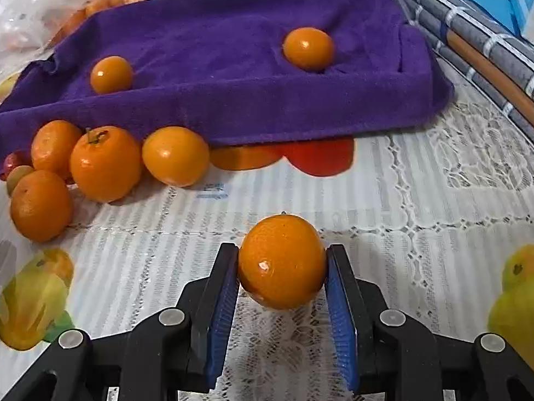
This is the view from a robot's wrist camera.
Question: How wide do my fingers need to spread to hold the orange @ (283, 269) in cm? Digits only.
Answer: 2.9

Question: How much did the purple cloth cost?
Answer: I can't tell the price of the purple cloth from a photo.

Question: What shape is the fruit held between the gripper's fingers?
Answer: It is round, almost like a ball.

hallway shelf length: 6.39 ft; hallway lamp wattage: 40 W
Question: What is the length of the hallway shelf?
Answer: 6.39 ft

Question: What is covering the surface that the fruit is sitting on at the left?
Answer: It is a whitish, lace-patterned covering with colourful fruit pictures printed on it.

